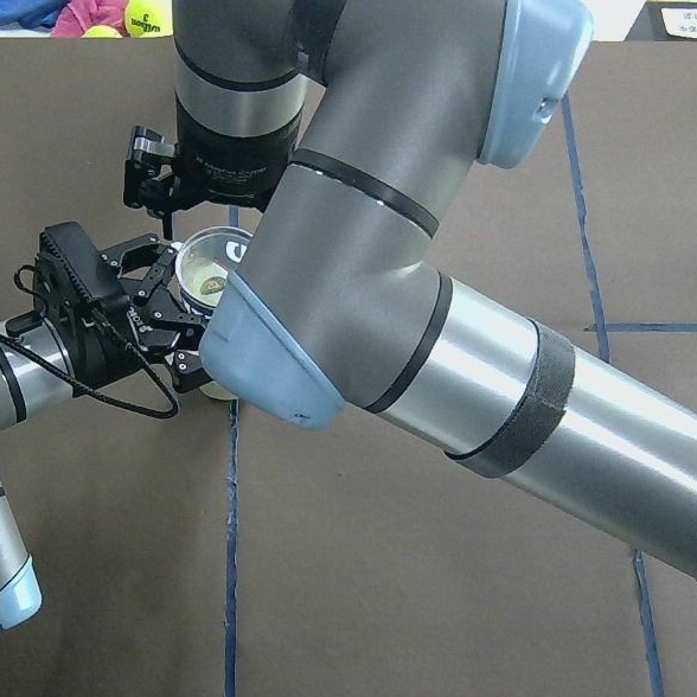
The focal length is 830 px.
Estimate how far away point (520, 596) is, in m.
0.797
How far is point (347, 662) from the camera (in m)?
0.775
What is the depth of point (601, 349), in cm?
89.0
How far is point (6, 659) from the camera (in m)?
0.769
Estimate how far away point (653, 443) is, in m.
0.389
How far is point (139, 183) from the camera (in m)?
0.561
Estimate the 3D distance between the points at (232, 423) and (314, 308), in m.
0.503
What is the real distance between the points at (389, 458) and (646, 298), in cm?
34.5
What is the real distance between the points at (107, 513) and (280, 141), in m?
0.456
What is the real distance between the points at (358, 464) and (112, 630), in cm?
29.3
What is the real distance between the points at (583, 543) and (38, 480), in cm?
54.5
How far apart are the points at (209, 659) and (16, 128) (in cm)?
65.6
